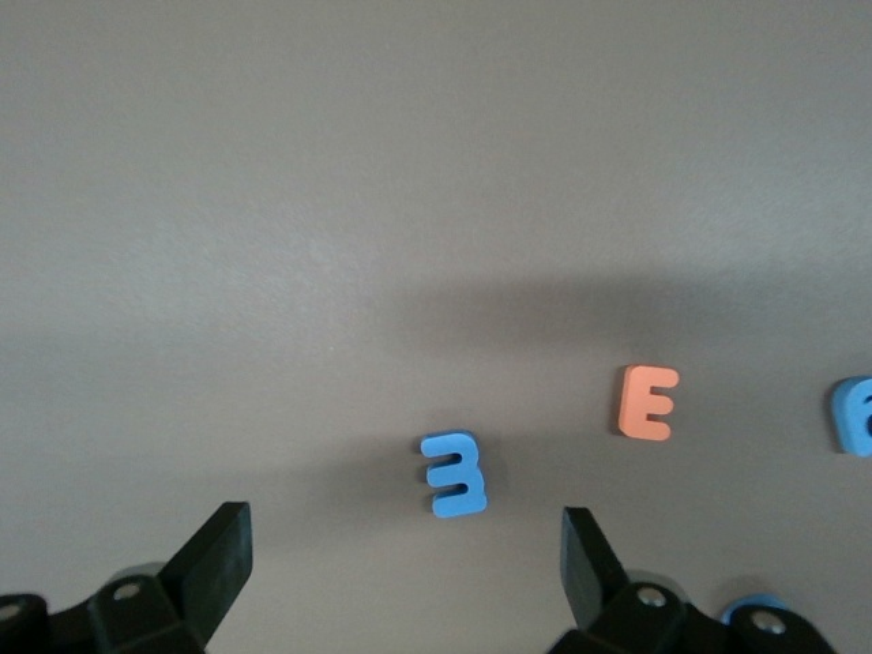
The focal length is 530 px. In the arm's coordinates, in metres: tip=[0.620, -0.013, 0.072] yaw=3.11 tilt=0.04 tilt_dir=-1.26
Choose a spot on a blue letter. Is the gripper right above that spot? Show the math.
Blue letter: at (461, 470)
Spot straight below the gripper: (420, 462)
Offset right in the image ≈ 0.018 m
Offset up in the image ≈ -0.002 m
Image right, in the arm's axes = (cos(yaw), sin(yaw)) = (cos(3.11), sin(3.11)) = (-1.000, 0.032)
Image up, in the arm's axes = (-sin(yaw), cos(yaw)) = (-0.032, -1.000)
Move = offset right × image right + offset up × image up = 0.018 × (-1.000, 0.032) + (-0.002) × (-0.032, -1.000) = (-0.018, 0.003) m
Target = tip + move = (0.620, -0.013) + (-0.018, 0.003) = (0.602, -0.010) m
Length of the move = √((-0.018)² + 0.003²) = 0.018 m
Lined up (within 0.02 m)? 0.018 < 0.02, so yes
